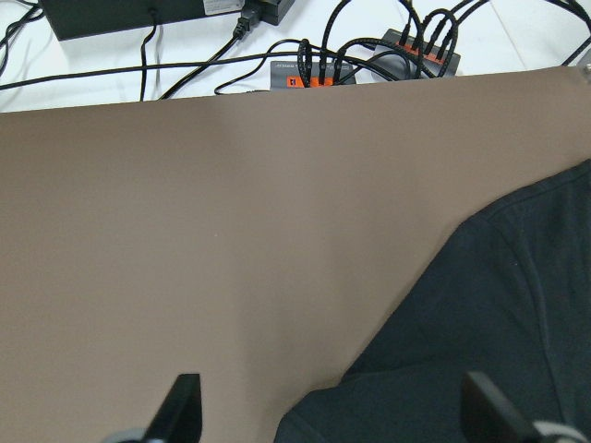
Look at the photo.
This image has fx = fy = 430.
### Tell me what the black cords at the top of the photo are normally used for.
Carrying electricity or signals

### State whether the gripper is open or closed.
Open

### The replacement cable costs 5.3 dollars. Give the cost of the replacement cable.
5.3 dollars

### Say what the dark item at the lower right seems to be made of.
It seems to be made of dark woven fabric.

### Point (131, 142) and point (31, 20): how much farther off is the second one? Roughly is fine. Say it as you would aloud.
five inches

